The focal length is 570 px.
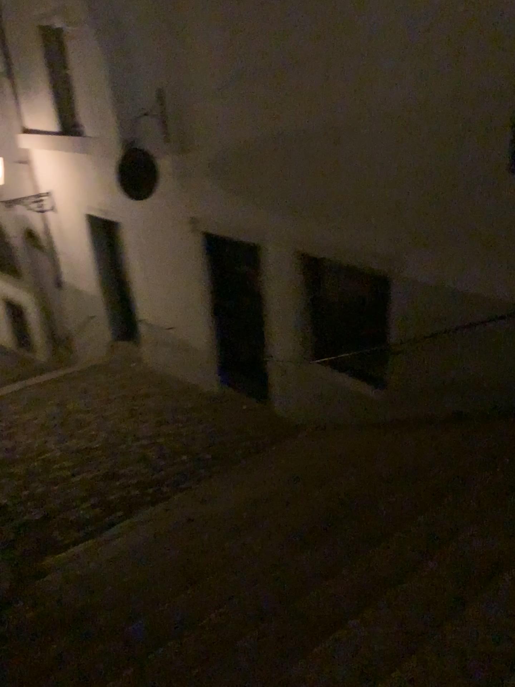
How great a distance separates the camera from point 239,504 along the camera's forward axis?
437cm

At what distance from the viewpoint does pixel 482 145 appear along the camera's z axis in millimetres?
3885

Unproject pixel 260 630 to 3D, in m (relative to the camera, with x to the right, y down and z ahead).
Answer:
(0.02, 1.23, 2.38)

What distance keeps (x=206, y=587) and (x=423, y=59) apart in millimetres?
3705

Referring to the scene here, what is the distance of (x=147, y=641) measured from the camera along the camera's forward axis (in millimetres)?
2674

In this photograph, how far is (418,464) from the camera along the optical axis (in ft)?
12.7

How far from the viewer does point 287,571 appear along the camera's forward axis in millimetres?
2893

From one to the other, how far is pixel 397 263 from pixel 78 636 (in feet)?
11.7

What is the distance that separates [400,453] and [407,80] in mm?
2738

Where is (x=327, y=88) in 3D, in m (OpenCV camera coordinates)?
(0.60, -2.08, 4.81)

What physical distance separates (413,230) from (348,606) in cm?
308

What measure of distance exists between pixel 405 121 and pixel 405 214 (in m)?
0.71

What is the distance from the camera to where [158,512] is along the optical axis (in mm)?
4965

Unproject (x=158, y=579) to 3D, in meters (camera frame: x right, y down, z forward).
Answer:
(-0.59, 1.46, 3.44)

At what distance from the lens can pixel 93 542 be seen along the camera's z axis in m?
4.73

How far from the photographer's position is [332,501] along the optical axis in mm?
3713

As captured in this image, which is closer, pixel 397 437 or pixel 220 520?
pixel 220 520

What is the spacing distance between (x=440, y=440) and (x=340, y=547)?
1691 millimetres

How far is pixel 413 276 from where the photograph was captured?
15.4ft
